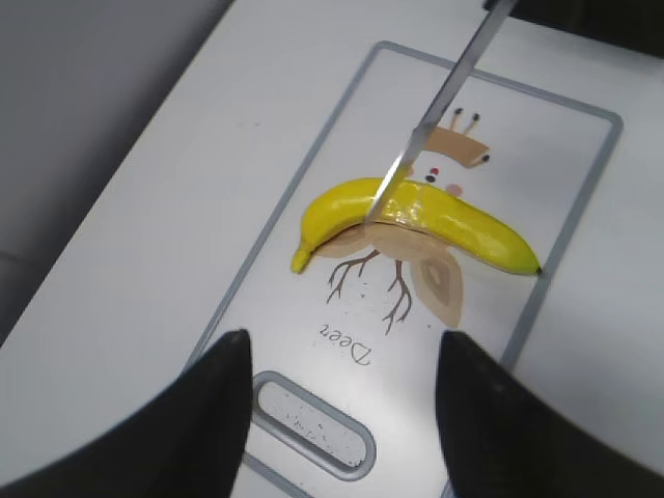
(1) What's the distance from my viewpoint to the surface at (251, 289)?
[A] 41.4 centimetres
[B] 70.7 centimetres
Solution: [A] 41.4 centimetres
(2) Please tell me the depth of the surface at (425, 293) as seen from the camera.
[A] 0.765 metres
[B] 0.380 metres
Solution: [B] 0.380 metres
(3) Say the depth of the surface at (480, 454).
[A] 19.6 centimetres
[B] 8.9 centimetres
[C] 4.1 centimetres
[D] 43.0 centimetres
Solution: [B] 8.9 centimetres
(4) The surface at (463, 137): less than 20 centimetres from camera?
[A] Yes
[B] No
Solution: [B] No
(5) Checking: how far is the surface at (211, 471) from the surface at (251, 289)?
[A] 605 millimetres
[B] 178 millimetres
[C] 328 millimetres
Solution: [C] 328 millimetres
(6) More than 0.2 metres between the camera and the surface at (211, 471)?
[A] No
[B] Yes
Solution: [A] No
